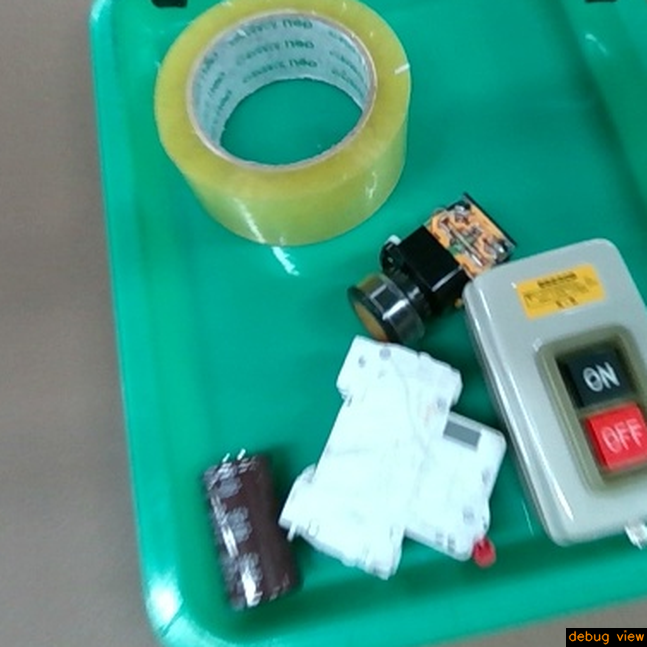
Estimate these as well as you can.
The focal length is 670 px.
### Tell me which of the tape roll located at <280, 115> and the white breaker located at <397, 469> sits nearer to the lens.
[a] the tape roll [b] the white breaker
b

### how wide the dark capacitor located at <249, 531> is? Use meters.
0.023 meters

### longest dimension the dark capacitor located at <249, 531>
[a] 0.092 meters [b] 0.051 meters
b

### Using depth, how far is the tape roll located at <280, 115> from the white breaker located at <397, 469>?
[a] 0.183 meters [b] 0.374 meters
a

